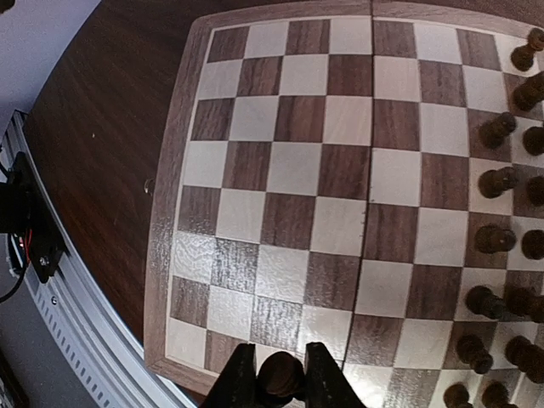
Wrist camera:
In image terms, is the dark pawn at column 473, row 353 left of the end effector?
nope
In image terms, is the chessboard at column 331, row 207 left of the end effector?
nope
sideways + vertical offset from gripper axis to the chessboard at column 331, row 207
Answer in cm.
It's 2.9 cm to the right and 2.1 cm up in the gripper's frame.
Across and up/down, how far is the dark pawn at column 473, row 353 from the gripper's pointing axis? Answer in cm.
In the gripper's own frame, pointing the fingers straight at the dark pawn at column 473, row 353 calls for a shift of 10.0 cm to the right and 2.9 cm down.
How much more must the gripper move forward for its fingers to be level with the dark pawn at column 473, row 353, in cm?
Around 0.8 cm to go.
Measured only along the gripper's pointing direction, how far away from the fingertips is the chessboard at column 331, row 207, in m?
The chessboard at column 331, row 207: 0.079 m.
